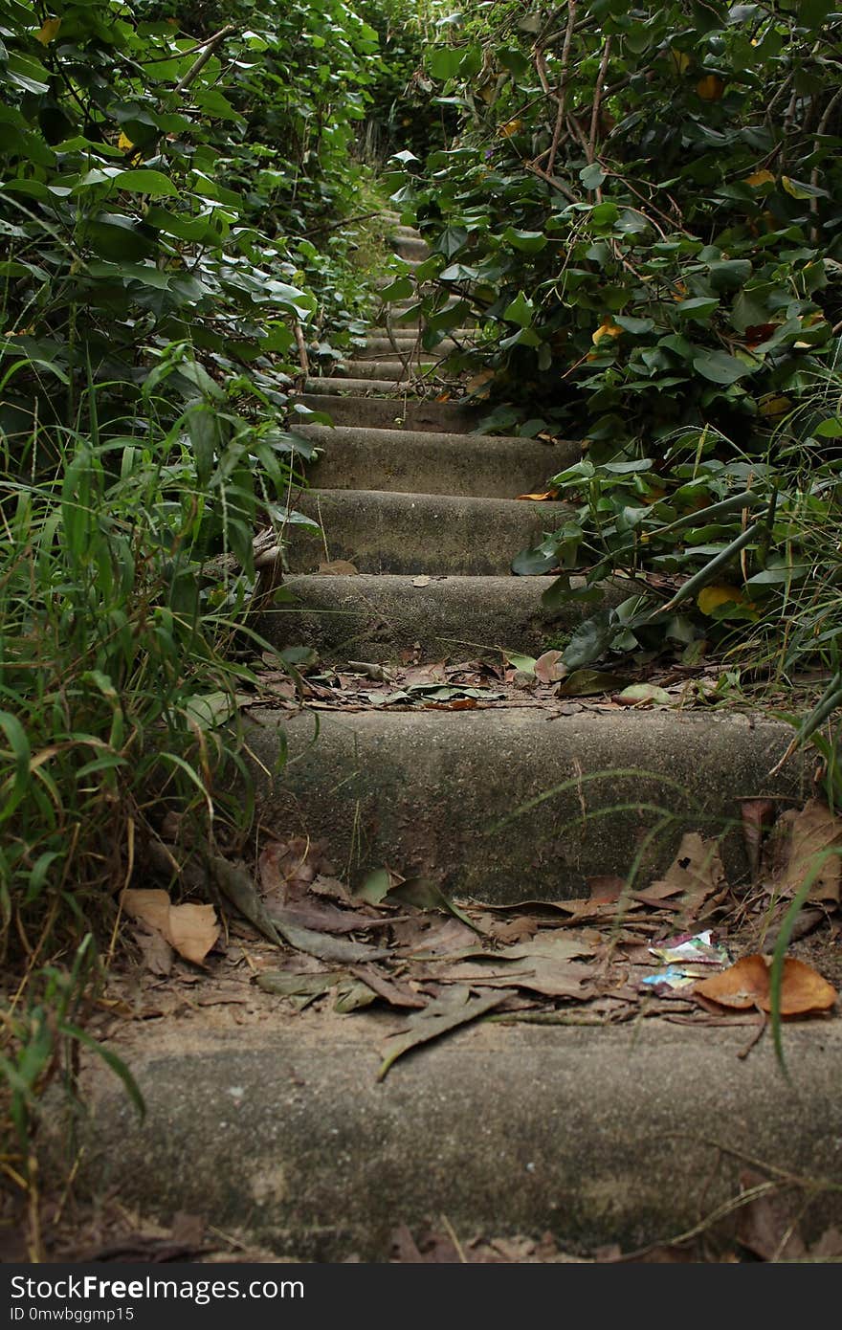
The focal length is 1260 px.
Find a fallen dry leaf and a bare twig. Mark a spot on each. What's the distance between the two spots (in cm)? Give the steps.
Fallen dry leaf: pixel (757, 987), depth ≈ 97.7 cm
Bare twig: pixel (597, 99), depth ≈ 217.4 cm
Difference across the image ≈ 122.2 cm
Depth difference = 217.4 - 97.7 = 119.7 cm
Straight-line distance = √(difference across the image² + depth difference²) = √(122.2² + 119.7²) = 171.1 cm
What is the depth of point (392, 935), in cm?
109.2
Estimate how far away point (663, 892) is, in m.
1.142
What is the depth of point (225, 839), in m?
1.127
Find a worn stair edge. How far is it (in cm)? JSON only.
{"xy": [521, 774], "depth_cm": 117.6}
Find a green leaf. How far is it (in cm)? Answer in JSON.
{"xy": [440, 1019], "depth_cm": 95.3}
